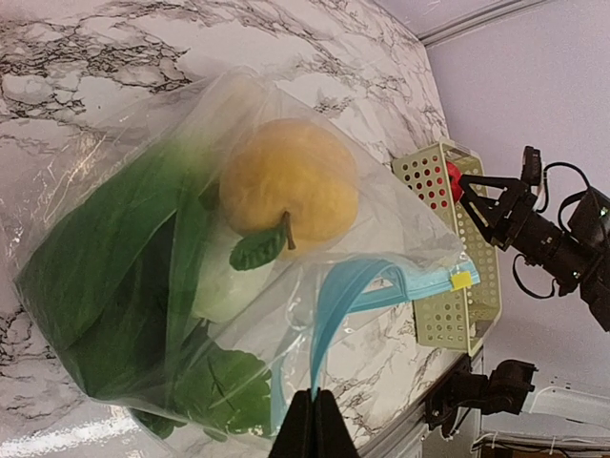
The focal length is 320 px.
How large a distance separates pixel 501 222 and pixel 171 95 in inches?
15.30

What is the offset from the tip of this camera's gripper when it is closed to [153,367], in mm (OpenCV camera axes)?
(-89, 21, 63)

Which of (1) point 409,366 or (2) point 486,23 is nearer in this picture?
(1) point 409,366

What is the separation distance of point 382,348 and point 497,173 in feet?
1.615

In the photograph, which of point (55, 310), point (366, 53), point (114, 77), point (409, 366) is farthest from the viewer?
point (366, 53)

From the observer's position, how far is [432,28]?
64.1 cm

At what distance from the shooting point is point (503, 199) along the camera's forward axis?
34.0 centimetres

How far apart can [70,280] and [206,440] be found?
0.501 feet

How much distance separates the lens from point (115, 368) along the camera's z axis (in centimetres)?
14.6

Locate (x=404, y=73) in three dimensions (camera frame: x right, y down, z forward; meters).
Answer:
(0.176, -0.303, 0.536)

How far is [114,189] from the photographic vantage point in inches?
6.91

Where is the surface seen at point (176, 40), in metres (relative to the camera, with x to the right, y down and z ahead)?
(-0.116, -0.168, 0.227)

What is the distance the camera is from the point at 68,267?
14.7cm

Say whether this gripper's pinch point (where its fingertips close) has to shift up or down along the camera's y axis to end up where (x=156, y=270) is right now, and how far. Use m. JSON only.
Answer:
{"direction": "up", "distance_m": 0.033}

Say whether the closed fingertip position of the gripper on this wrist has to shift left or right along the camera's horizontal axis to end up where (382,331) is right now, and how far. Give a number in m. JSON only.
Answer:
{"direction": "right", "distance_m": 0.086}

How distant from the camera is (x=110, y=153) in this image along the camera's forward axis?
186 millimetres

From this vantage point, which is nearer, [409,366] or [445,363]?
[409,366]

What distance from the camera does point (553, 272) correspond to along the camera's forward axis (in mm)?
328

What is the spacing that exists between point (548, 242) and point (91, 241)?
45.6 centimetres

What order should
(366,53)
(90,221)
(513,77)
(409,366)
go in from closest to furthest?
(90,221) → (409,366) → (366,53) → (513,77)

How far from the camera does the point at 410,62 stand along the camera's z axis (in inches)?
22.42

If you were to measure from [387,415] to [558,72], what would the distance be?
2.406 feet

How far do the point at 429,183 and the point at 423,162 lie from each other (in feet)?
0.096

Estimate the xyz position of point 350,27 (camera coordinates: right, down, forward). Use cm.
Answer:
(6.1, -32.3, 42.6)

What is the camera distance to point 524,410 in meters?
0.373

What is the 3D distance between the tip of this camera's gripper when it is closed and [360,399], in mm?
278
